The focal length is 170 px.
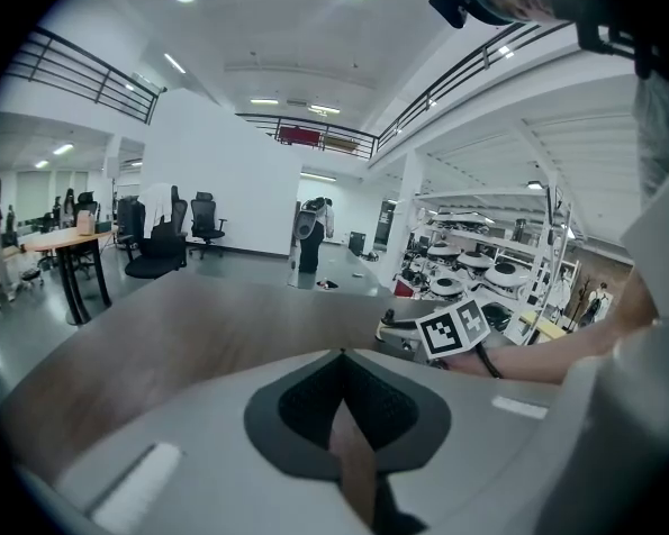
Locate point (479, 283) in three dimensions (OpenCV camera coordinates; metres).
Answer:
(1.188, 0.135, 1.131)

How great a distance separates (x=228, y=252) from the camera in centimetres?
321.1

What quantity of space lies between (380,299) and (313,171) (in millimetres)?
5333

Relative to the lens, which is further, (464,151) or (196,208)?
(196,208)

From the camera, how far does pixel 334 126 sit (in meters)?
4.03

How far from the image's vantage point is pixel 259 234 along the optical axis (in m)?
3.26

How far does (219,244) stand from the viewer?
313.3cm

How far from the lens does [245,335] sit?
31.0 cm

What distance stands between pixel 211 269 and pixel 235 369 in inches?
107.49

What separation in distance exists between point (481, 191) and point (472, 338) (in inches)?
67.78

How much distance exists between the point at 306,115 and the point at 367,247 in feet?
20.74

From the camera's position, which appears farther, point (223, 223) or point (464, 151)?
point (223, 223)

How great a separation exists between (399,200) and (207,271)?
322.4cm

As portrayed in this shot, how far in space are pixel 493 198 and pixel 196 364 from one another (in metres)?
2.12

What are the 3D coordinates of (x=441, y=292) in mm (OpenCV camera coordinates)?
(1175, 281, 1671)

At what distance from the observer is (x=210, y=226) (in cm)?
289.5

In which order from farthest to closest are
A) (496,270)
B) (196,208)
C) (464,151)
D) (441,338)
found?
1. (196,208)
2. (464,151)
3. (496,270)
4. (441,338)

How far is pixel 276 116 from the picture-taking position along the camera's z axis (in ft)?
12.09

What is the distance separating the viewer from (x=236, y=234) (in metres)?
3.16

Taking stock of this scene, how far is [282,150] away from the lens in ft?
9.38

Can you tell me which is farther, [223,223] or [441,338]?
[223,223]

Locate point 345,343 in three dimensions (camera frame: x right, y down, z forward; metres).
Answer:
(0.023, 0.164, 0.347)

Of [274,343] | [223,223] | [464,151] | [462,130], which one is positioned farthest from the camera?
[223,223]
